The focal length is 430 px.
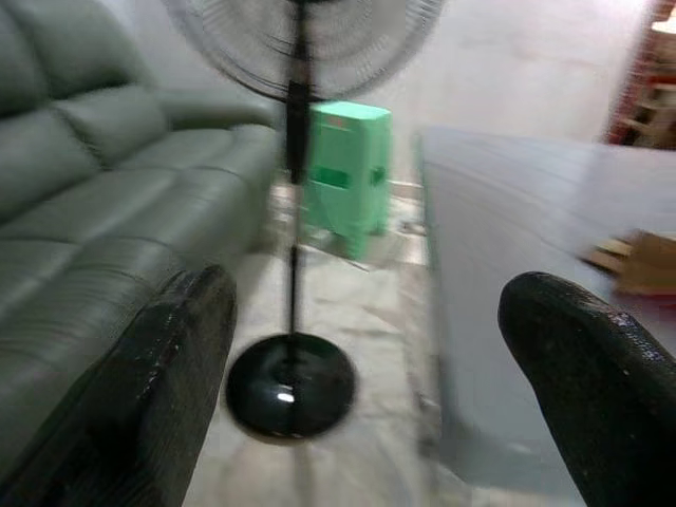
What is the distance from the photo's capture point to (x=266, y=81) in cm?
69.3

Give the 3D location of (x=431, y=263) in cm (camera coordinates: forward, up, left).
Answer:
(41.1, -0.8, -8.6)

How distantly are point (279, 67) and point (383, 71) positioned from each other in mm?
173

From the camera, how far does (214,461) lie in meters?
0.934

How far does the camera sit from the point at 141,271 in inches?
34.30

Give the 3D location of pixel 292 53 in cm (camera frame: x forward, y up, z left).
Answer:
(71.3, 33.7, 8.2)

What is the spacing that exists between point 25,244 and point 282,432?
27.74 inches

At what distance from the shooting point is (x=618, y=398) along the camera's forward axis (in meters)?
0.065

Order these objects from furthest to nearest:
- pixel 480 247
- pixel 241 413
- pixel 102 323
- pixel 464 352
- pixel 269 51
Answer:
1. pixel 241 413
2. pixel 102 323
3. pixel 269 51
4. pixel 480 247
5. pixel 464 352

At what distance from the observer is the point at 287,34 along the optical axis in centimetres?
69.0

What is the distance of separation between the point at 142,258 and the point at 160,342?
3.017ft

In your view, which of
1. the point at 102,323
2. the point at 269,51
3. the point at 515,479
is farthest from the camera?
the point at 102,323

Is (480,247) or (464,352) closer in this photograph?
(464,352)

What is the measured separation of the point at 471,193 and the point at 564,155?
39.5cm

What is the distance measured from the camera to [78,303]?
80.3cm

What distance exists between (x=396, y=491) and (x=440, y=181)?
2.263ft

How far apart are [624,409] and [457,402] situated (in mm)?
200

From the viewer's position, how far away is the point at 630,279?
374mm

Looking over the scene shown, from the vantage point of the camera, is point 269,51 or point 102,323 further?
point 102,323

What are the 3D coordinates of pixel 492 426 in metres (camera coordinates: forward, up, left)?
(0.238, -0.096, -0.084)

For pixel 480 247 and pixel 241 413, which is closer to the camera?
pixel 480 247

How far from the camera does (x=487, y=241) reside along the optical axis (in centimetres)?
43.6

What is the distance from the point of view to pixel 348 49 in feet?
2.308
